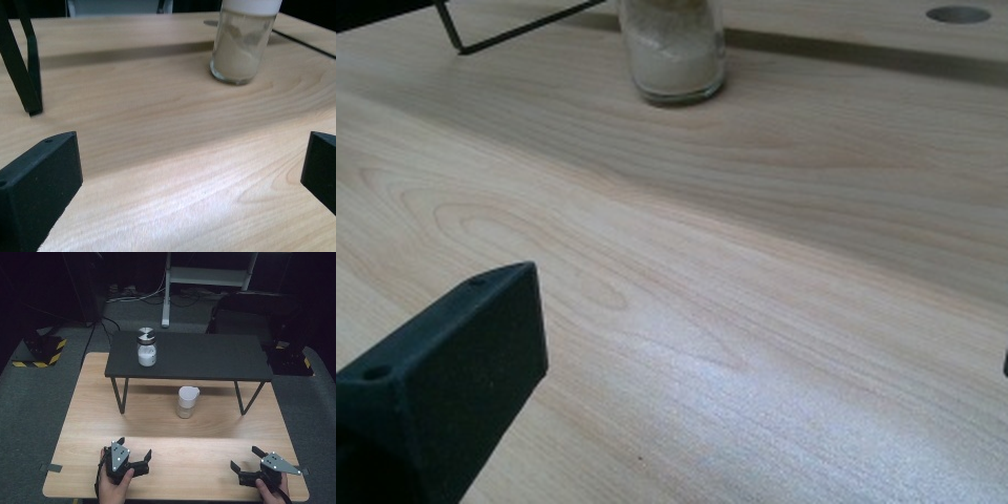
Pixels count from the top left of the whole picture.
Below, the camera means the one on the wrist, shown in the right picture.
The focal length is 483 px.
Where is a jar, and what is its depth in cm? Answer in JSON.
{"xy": [672, 38], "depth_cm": 33.2}
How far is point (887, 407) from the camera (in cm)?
16.9
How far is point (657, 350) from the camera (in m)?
0.193
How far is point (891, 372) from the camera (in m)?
0.180
